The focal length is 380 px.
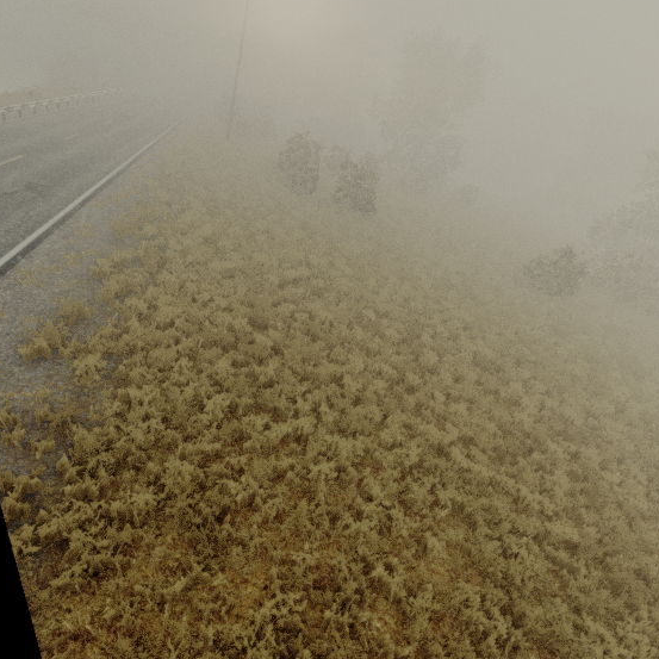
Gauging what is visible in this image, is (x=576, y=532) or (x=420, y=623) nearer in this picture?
(x=420, y=623)

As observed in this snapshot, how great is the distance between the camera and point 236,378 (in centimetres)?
895

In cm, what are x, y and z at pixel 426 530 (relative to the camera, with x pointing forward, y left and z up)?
(738, -186, -387)

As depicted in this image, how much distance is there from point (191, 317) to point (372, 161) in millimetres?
31114

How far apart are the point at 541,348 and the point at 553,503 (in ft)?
26.6

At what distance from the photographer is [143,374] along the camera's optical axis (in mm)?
8362

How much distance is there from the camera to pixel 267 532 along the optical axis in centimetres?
661

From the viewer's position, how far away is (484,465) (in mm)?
8961

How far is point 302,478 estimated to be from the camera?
25.1ft

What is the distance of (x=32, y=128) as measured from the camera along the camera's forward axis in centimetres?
2238

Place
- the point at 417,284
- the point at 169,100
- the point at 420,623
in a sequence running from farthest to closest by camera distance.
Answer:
1. the point at 169,100
2. the point at 417,284
3. the point at 420,623

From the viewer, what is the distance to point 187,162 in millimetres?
25527

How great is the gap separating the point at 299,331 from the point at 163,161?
18.2 m

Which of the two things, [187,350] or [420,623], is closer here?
[420,623]

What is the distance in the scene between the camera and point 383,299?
1507cm

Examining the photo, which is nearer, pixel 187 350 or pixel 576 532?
pixel 576 532

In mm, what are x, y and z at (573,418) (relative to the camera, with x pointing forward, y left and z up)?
(11301, -7227, -2636)

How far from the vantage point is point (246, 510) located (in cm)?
682

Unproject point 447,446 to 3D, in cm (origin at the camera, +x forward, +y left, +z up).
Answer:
(904, -279, -275)

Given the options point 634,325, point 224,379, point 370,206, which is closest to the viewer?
point 224,379
